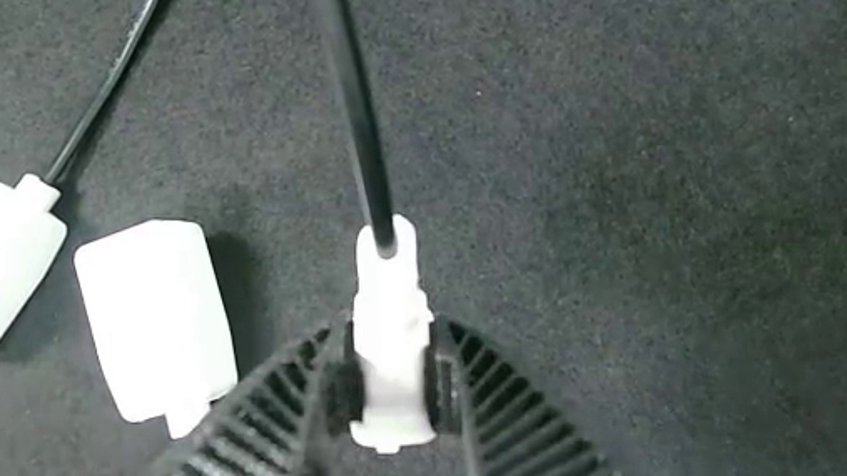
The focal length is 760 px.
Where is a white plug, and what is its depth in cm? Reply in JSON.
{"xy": [391, 293], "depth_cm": 12.3}
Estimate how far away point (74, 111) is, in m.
0.240
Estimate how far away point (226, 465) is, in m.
0.093
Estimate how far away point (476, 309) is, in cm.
18.8
